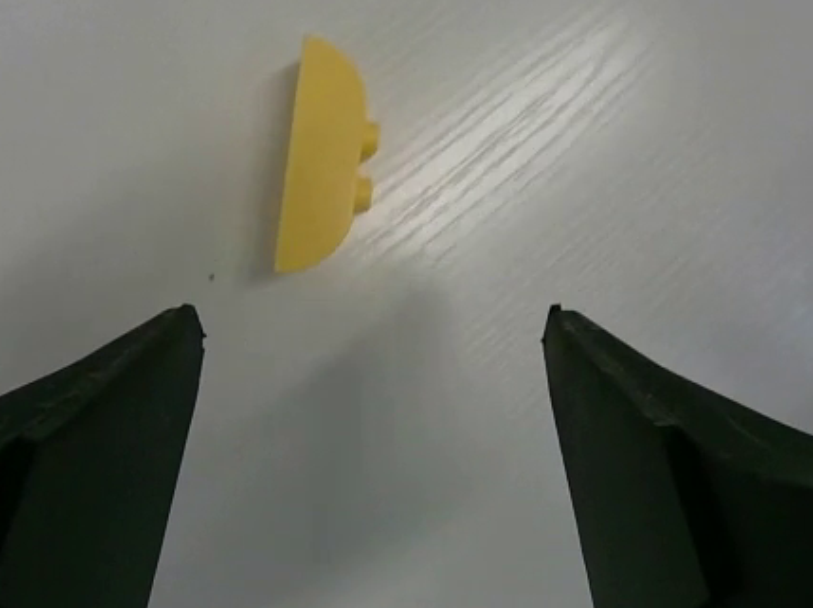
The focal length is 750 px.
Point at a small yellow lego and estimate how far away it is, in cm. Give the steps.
Location: (315, 156)
Edge pixels: (317, 263), (344, 53)
Size in the image = sqrt((344 - 317)**2 + (263 - 53)**2) = 212 px
Actual size ~ 5.4 cm
Distance from the camera = focal length * actual size / size in the image = 750 * 5.4 / 212 = 19.1 cm
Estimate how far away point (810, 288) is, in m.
0.24
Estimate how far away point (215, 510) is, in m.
0.22
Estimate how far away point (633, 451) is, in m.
0.10
